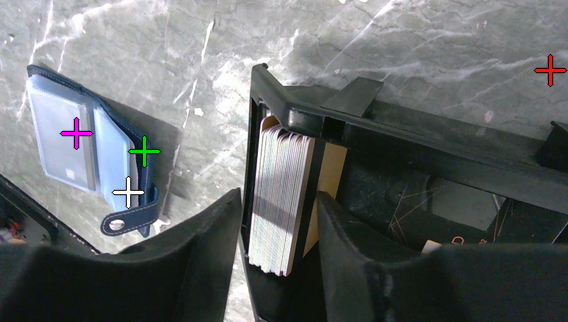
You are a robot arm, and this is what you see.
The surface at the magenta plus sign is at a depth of 250 mm.
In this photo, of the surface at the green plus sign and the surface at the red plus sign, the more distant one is the surface at the green plus sign.
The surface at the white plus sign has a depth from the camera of 231 mm.
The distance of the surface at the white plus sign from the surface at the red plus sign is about 273 mm.
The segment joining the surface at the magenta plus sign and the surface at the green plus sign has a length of 86 mm.
